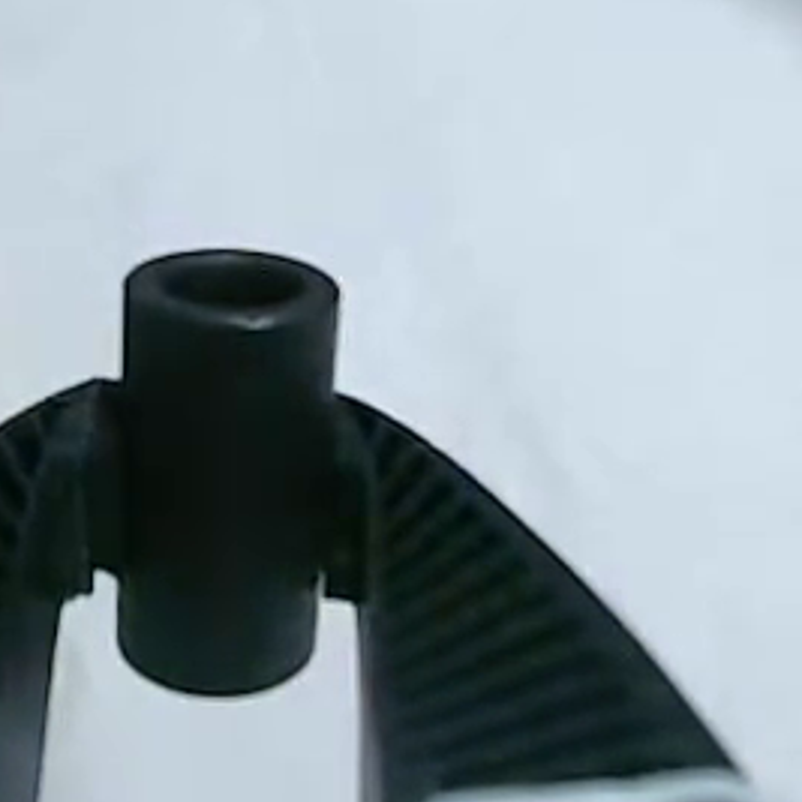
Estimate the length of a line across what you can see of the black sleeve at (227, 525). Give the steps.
Physical size ≈ 4.4 cm
Edge pixels: (217, 696), (245, 249)
Apparent size = √((245 − 217)² + (696 − 249)²) = 448 px
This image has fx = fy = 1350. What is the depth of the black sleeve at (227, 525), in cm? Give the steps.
Depth = focal length × physical size / apparent size = 1350 × 4.4 / 448 = 13.3 cm
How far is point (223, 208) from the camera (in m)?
0.298
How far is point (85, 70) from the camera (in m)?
0.335
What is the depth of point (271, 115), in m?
0.314
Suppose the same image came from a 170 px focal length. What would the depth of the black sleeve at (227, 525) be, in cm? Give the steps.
Depth = focal length × physical size / apparent size = 170 × 4.4 / 448 = 1.7 cm
